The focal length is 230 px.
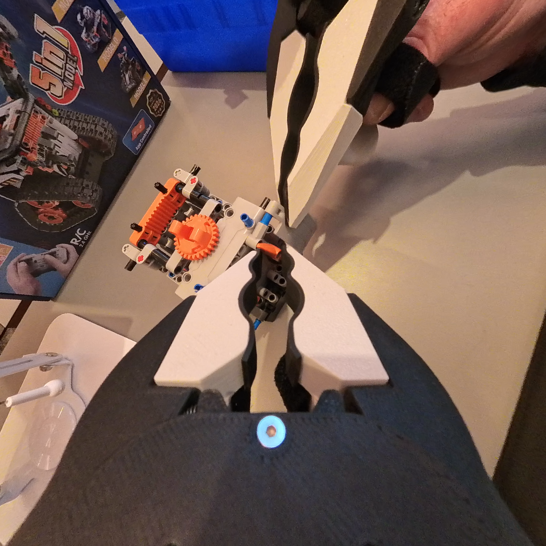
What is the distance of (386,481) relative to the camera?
4.3 cm

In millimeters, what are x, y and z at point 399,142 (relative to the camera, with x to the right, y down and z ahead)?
(125, -130, 227)

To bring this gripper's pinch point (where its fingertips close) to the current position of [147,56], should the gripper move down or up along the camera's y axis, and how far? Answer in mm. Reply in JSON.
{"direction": "up", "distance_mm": 336}

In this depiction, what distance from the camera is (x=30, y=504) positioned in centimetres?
23.3

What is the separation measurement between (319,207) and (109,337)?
272mm

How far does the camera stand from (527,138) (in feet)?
0.648

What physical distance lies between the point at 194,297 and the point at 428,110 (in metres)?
0.180

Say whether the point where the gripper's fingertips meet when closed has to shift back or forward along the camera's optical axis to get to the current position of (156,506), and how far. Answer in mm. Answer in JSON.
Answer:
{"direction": "back", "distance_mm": 112}

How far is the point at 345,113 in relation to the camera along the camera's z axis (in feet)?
0.334

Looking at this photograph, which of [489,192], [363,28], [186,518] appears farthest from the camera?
[489,192]

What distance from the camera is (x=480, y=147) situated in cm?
20.6

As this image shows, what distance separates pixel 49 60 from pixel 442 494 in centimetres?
37.2

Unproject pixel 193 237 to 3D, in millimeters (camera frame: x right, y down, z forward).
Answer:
(-46, -21, 133)

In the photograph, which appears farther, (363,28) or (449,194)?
(449,194)

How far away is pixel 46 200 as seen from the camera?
0.249 metres

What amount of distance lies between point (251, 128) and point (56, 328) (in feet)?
1.124

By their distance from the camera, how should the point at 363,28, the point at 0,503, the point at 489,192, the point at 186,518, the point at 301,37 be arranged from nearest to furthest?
the point at 186,518, the point at 363,28, the point at 301,37, the point at 489,192, the point at 0,503

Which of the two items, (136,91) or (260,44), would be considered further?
(136,91)

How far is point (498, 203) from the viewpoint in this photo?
19.2 cm

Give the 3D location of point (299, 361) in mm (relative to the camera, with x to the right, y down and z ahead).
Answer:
(8, 27, 69)

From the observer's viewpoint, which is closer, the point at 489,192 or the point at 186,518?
the point at 186,518

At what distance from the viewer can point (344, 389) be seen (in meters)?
0.062

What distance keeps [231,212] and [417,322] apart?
16.9 cm

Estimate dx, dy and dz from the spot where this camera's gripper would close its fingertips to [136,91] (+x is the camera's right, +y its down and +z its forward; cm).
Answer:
(-16.9, -20.9, 13.2)

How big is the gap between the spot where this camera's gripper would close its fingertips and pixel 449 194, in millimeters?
174

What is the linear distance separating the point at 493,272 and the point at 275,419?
0.220 m

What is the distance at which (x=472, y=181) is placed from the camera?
201mm
